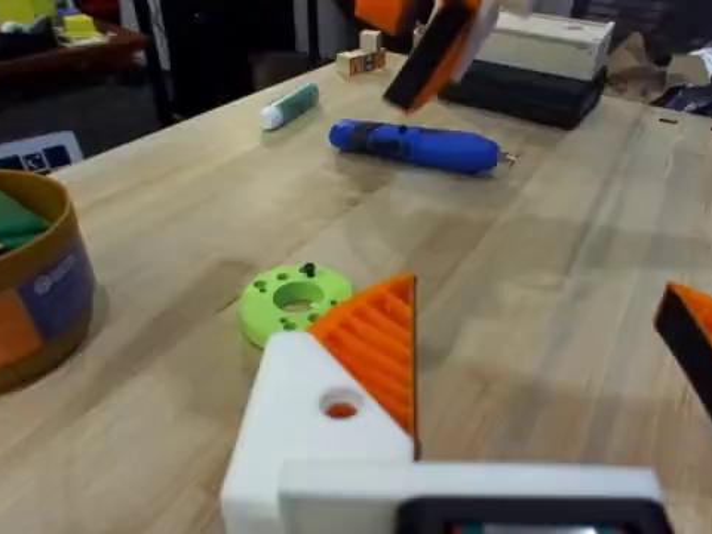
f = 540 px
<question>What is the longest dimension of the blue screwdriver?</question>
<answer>233 mm.</answer>
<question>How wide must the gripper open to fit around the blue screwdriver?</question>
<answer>42 mm.</answer>
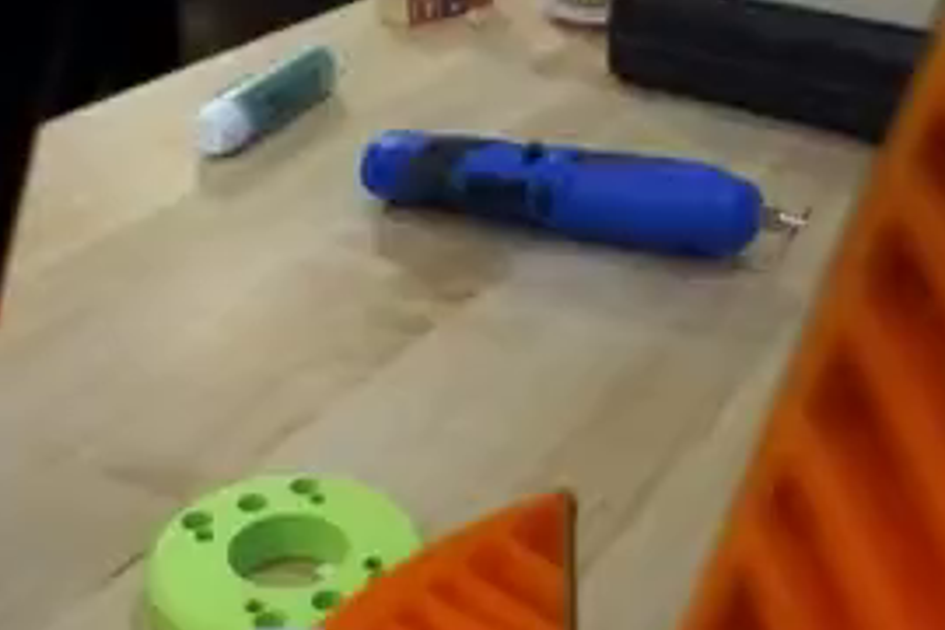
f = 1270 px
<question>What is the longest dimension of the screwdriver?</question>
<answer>233 mm.</answer>
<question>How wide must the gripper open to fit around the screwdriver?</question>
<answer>43 mm.</answer>
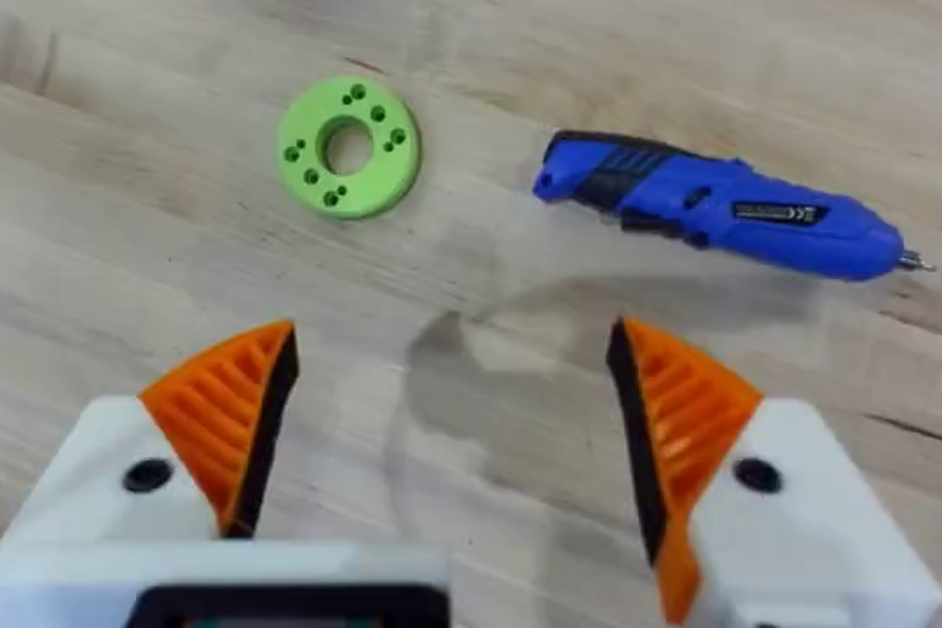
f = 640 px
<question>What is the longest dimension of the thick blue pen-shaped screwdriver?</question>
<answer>193 mm.</answer>
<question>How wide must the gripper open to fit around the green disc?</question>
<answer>90 mm.</answer>
